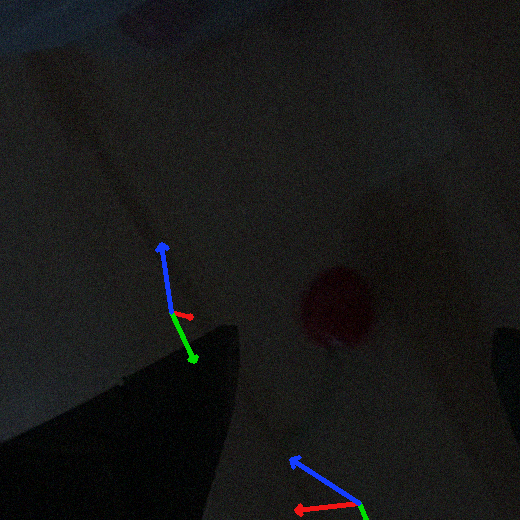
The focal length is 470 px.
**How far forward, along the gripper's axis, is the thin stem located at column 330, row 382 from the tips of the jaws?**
2.6 centimetres

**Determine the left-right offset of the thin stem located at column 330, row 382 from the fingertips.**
left by 0.9 centimetres

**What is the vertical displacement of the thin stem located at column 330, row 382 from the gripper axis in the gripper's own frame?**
down by 2.8 centimetres

